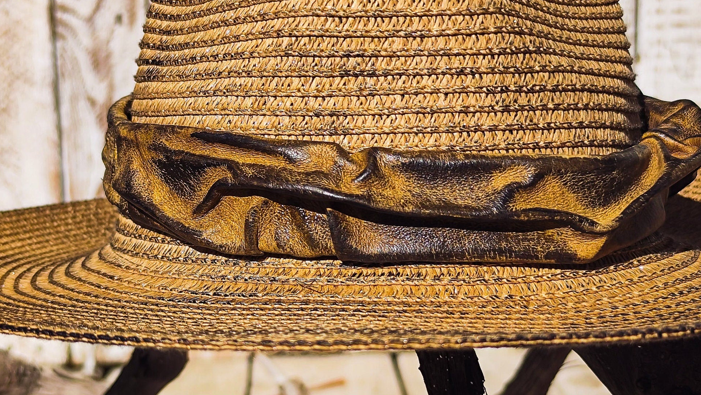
Question: distance camera the hat crown at [393, 27]
Use cm. A rough figure will do. Return JSON.
Answer: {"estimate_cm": 53}

Question: What's the depth of the spot at pixel [387, 224] in this frame? Use cm. A rough figure will do. Return JSON.
Answer: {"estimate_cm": 51}

Question: What's the distance to the spot at pixel [352, 95] from the camera position? Use cm. A rough figure will do. Return JSON.
Answer: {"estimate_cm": 53}

Question: Say the depth of the spot at pixel [160, 164]. Use cm. A rough figure will do. Return JSON.
Answer: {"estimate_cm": 53}

Question: Guess how far the spot at pixel [178, 103] is from the lens. Use cm. A rough figure will do. Return JSON.
Answer: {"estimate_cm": 56}

